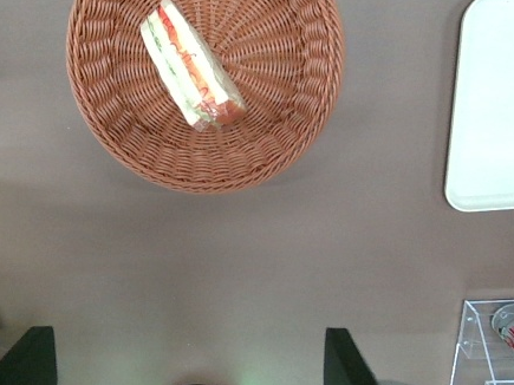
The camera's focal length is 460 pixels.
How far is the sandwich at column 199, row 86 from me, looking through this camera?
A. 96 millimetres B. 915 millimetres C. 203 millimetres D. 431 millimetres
D
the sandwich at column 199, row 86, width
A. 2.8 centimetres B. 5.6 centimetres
B
